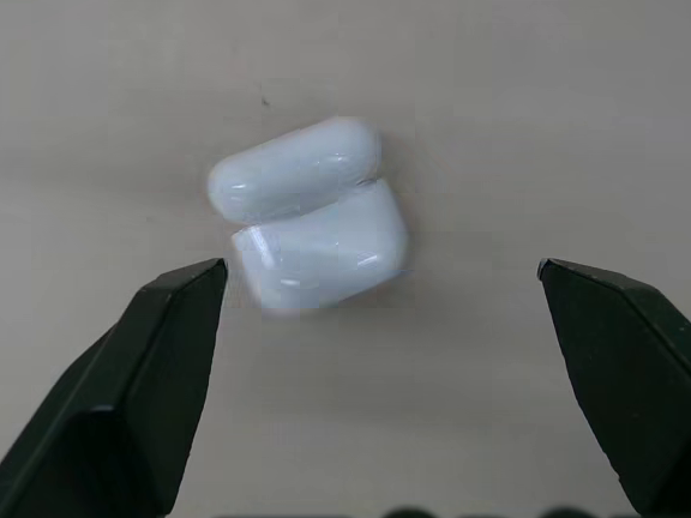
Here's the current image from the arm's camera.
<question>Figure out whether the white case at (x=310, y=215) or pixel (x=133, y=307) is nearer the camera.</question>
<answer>Pixel (x=133, y=307).</answer>
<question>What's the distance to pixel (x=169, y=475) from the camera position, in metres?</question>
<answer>Roughly 0.068 metres.</answer>
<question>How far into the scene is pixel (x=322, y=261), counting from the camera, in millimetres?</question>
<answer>Roughly 145 millimetres.</answer>
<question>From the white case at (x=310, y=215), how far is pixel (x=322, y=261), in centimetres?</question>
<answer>Roughly 1.5 centimetres.</answer>
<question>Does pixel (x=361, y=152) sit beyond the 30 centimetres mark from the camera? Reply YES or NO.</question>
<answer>NO.</answer>
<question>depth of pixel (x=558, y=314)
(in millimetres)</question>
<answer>Roughly 95 millimetres.</answer>
